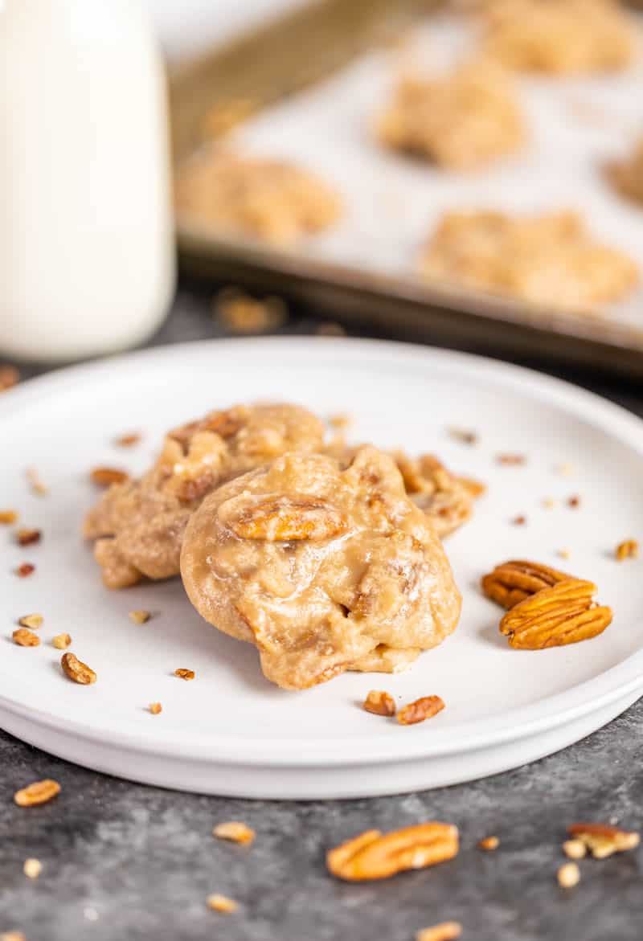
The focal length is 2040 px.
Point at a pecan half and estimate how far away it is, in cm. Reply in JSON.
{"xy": [393, 852], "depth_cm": 42.7}
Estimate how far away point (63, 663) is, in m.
0.46
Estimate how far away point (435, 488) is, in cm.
49.8
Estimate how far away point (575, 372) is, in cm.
58.9
